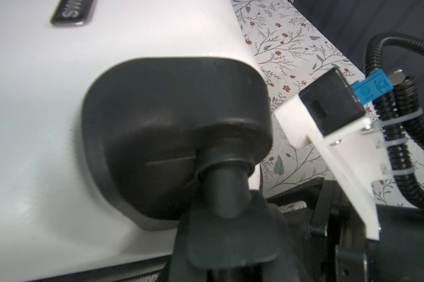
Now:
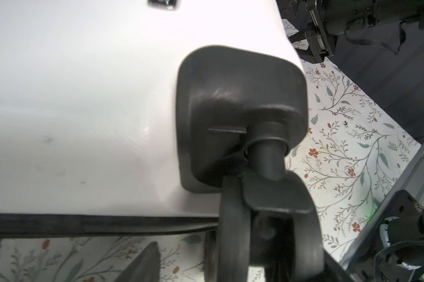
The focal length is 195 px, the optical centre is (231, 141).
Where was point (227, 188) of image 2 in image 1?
moved
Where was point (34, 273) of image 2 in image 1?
out of view
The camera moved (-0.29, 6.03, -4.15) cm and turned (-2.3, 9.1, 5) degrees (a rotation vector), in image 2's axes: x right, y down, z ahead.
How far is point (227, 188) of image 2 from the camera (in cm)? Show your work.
Same point in image 1: it moved, so can't triangulate
Depth: about 8.4 cm
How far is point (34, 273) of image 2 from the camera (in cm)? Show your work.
Same point in image 1: out of view, so can't triangulate
Depth: about 20.7 cm
